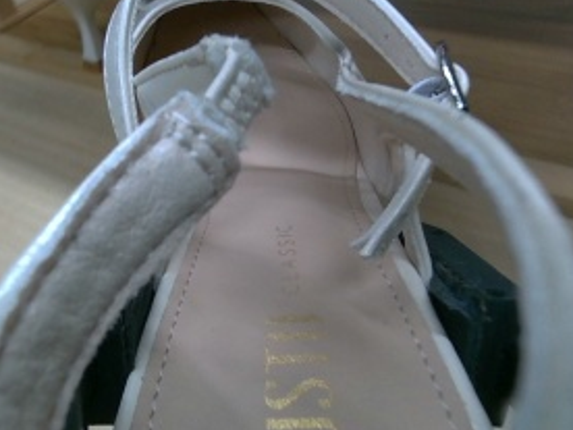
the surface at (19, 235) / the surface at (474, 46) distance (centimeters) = 27.5
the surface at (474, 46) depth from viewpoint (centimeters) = 28.3
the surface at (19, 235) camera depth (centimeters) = 20.4
